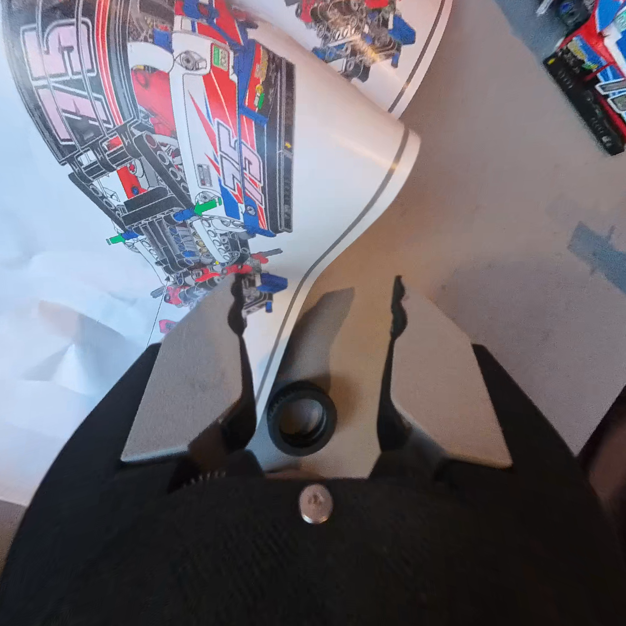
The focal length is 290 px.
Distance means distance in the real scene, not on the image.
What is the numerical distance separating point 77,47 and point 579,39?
28.1 centimetres

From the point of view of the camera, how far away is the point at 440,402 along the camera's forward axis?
72 mm

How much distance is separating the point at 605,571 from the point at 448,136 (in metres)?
0.222

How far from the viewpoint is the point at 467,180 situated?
0.652 feet

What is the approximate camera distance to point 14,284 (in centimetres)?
13.6

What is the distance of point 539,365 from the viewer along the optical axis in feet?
0.778

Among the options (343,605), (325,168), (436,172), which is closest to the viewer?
(343,605)

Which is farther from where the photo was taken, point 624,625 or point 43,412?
point 43,412

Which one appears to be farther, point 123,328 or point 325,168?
point 123,328

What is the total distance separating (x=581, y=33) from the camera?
173mm

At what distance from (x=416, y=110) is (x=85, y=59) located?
0.578ft

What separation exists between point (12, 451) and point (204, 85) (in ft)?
0.621

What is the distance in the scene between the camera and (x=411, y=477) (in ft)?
0.217

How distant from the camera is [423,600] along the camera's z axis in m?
0.041

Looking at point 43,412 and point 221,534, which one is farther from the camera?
point 43,412

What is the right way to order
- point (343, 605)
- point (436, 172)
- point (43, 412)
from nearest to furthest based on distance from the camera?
point (343, 605)
point (43, 412)
point (436, 172)

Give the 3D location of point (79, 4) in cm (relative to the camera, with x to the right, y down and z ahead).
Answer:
(-7.6, -10.1, 9.1)

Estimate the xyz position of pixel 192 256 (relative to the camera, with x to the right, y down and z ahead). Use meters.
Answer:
(-0.059, -0.029, 0.142)

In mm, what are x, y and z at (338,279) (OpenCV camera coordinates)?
(17, -23, 186)

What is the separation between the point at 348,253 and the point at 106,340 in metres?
0.143

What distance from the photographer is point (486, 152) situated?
0.199m

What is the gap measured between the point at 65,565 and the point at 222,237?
4.48 inches

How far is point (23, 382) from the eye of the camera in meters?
0.142
